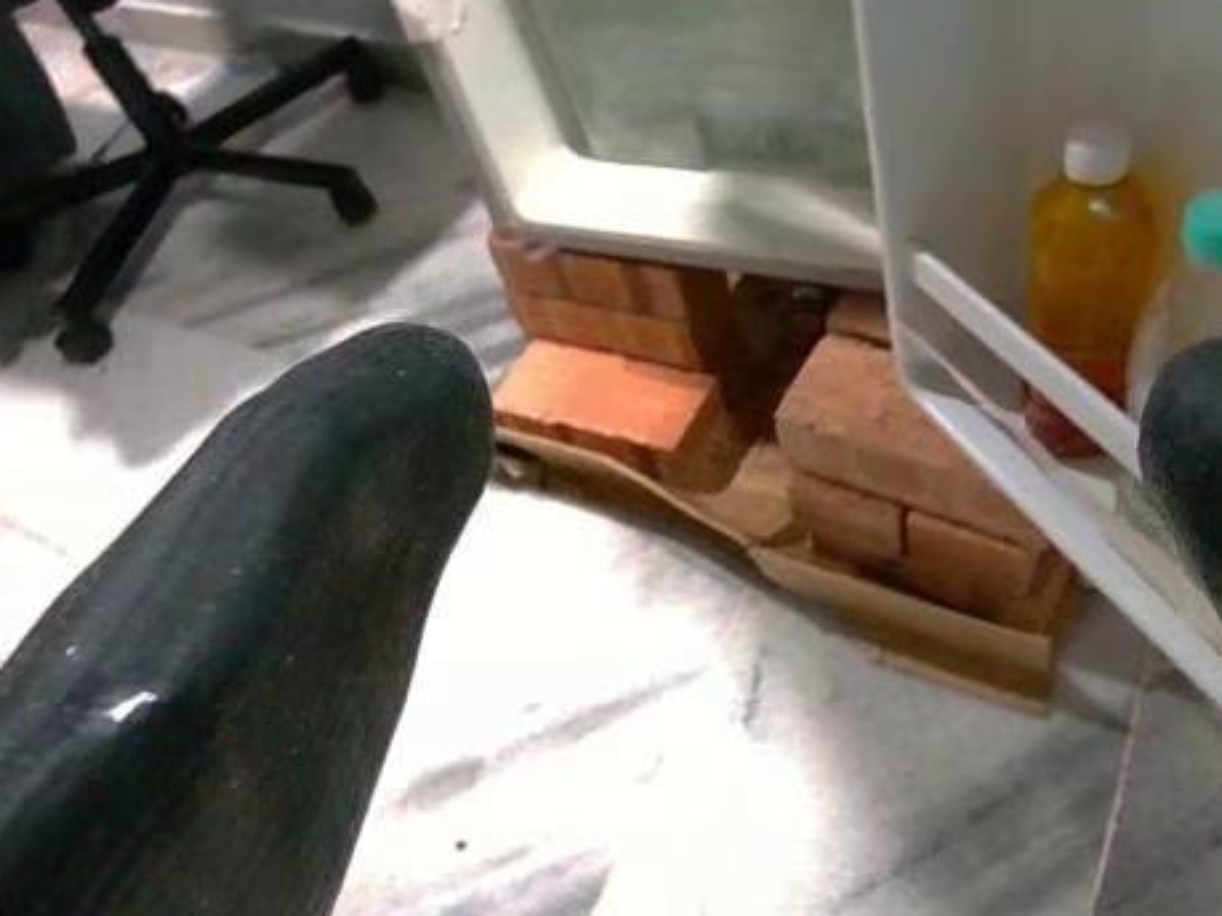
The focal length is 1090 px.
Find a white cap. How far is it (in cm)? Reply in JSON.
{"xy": [1100, 145], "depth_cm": 47.9}
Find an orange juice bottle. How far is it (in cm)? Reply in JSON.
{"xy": [1095, 225], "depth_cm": 49.8}
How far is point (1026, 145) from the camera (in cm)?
53.6
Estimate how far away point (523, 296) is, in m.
1.046
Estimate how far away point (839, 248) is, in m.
0.843
